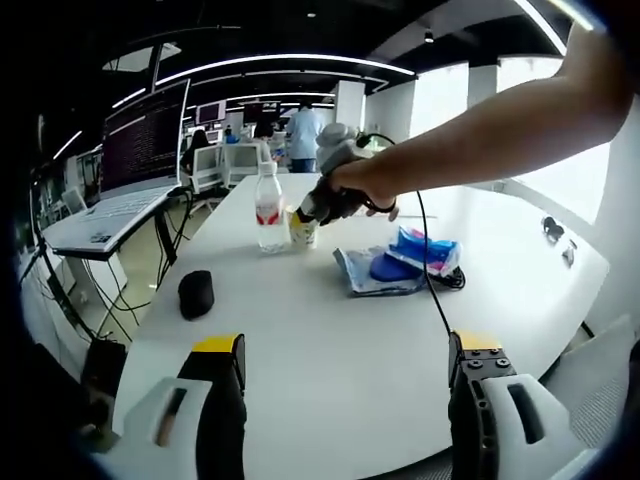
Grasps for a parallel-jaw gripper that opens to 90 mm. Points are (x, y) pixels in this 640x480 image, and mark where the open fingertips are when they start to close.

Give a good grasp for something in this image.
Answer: [[178, 297], [220, 290]]

